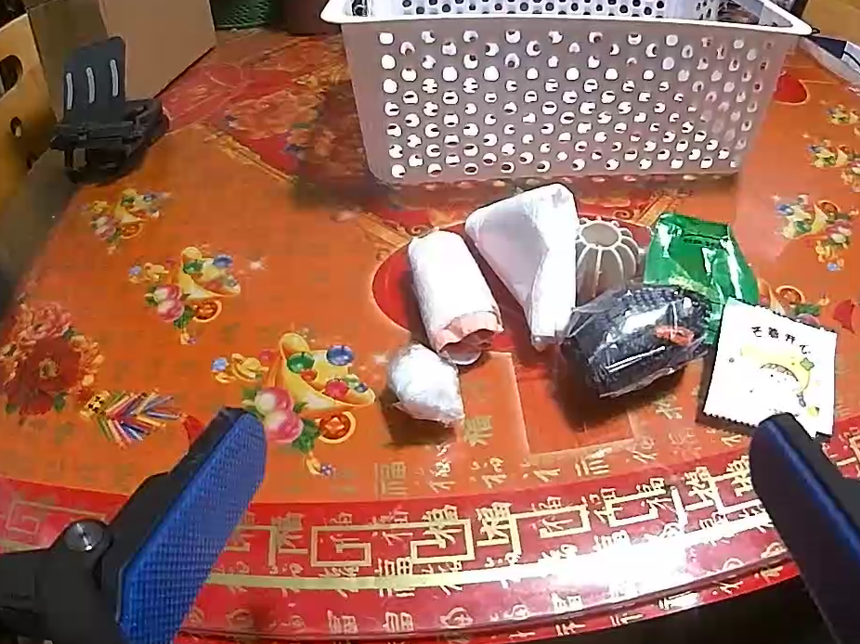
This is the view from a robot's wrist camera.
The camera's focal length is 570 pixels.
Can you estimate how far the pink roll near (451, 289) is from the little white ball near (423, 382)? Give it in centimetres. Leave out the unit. 5.4
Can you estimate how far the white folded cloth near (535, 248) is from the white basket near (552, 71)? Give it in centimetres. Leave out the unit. 10.9
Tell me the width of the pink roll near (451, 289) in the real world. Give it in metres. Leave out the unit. 0.035
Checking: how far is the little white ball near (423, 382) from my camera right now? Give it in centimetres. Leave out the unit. 22.7
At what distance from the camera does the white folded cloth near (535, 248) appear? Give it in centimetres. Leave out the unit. 27.1
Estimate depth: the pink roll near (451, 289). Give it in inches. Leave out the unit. 10.5
